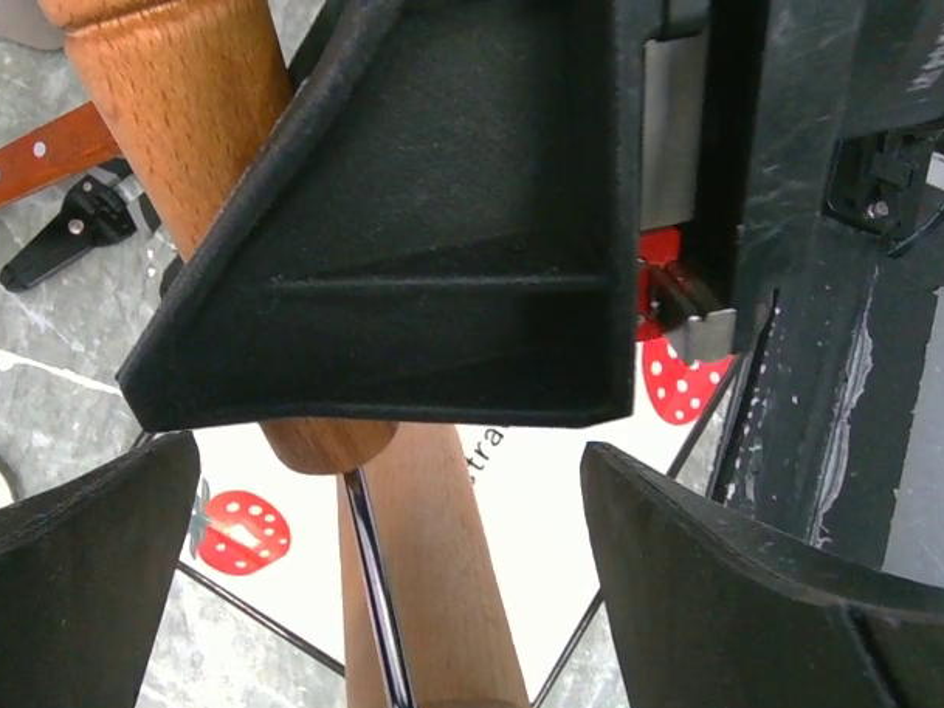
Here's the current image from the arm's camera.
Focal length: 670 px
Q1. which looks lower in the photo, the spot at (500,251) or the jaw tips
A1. The jaw tips.

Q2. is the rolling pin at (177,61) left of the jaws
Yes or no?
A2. Yes.

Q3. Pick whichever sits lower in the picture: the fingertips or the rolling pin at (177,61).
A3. The fingertips.

